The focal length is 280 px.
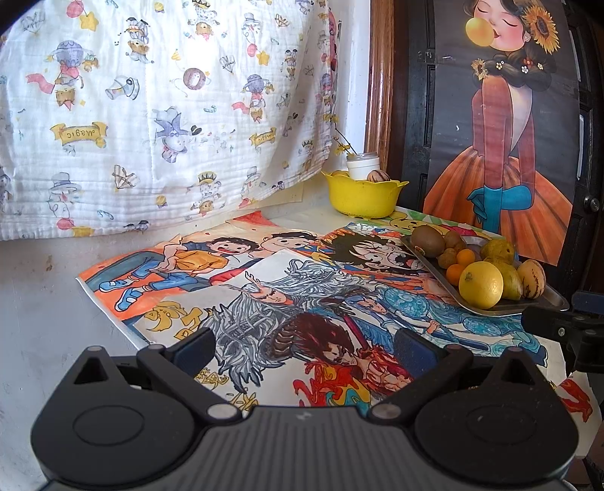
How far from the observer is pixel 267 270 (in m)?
0.335

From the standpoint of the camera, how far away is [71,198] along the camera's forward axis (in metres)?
0.226

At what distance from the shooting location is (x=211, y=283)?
0.303 meters

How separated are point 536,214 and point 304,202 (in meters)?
0.823

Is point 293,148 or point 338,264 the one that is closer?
point 338,264

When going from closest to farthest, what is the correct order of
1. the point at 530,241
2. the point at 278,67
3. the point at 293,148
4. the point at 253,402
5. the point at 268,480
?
1. the point at 268,480
2. the point at 253,402
3. the point at 278,67
4. the point at 293,148
5. the point at 530,241

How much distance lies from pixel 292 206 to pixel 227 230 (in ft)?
0.739

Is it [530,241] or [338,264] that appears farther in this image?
[530,241]

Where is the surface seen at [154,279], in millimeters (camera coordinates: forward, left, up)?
(285, 169, -19)

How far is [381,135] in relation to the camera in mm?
733

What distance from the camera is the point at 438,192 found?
2.961 feet

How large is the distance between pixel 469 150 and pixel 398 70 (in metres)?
0.370

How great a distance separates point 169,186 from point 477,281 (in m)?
0.386

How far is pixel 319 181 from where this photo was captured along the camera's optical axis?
2.383 feet

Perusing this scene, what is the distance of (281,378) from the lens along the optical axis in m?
0.164

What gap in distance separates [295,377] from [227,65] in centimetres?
41.3

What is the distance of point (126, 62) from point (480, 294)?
49.1cm

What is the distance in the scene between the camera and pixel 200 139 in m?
0.340

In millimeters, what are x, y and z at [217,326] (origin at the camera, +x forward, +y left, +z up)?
(211, 69, -51)

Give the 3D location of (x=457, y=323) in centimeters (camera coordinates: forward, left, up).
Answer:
(25.4, -15.8, -6.4)

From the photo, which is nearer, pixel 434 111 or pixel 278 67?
pixel 278 67

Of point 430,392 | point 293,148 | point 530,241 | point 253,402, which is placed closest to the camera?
point 430,392

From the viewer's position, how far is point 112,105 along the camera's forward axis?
0.227m
